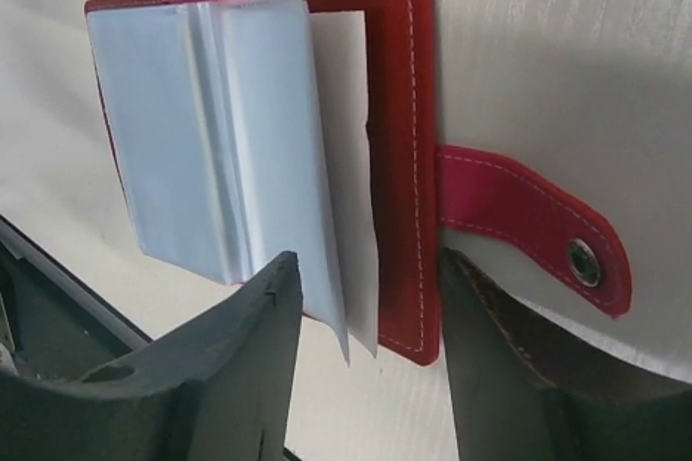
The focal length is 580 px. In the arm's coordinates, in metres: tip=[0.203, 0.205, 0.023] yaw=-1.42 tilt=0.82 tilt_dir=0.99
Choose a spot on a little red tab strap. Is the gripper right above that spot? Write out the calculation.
Little red tab strap: pixel (491, 195)
Where the gripper would land: (396, 248)
Offset right in the picture ≈ 0.026 m
Offset up in the picture ≈ 0.021 m
Picture right, in the arm's axes = (cos(yaw), sin(yaw)) = (cos(-1.42), sin(-1.42)) = (0.150, -0.989)
Picture up, in the arm's axes = (-sin(yaw), cos(yaw)) = (0.989, 0.150)
Move = offset right · picture right + offset up · picture up = 0.026 · (0.150, -0.989) + 0.021 · (0.989, 0.150) = (0.025, -0.023) m
New position = tip + move = (0.203, 0.205) + (0.025, -0.023) = (0.228, 0.182) m
Length of the move = √(0.025² + (-0.023)²) = 0.034 m
Lined up (within 0.02 m)? 0.034 ≥ 0.02, so no
